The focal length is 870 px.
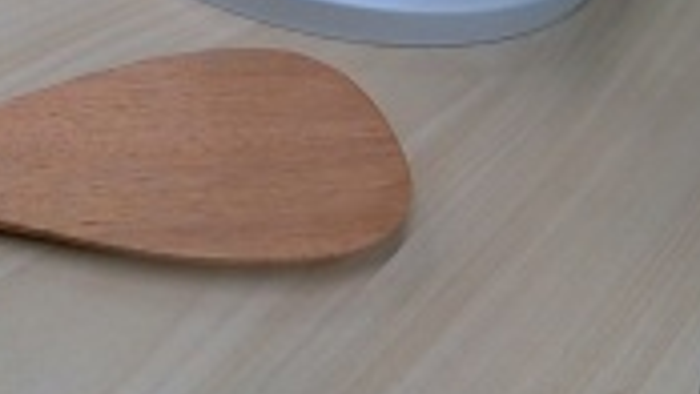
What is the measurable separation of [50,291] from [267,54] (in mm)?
96

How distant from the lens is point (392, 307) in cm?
19.8

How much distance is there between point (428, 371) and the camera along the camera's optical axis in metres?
0.189

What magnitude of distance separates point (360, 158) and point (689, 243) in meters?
0.090

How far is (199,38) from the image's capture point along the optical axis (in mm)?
251

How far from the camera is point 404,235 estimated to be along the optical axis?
0.708 ft

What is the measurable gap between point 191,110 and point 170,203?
0.033 m

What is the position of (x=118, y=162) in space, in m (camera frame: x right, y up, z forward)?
(-0.054, 0.008, 0.199)

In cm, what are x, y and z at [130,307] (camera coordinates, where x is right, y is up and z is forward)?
(-4.7, -2.3, 17.9)

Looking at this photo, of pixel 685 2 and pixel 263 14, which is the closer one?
pixel 263 14

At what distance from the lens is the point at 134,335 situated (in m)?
0.175

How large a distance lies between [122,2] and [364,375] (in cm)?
13.8

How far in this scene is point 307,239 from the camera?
0.197 meters

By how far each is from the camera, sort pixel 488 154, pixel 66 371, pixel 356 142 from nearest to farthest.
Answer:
pixel 66 371 < pixel 356 142 < pixel 488 154

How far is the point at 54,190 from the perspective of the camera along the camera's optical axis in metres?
0.188

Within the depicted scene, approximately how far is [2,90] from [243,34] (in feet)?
0.241

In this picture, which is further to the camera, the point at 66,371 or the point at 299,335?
the point at 299,335

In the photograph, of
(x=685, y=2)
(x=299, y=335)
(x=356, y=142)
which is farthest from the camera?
(x=685, y=2)

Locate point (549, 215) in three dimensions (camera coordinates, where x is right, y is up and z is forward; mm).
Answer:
(50, -5, 234)

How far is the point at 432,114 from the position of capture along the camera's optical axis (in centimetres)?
25.2

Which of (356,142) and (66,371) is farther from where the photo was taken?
(356,142)

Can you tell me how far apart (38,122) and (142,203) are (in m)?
0.035

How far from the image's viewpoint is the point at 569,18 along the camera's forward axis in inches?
12.07
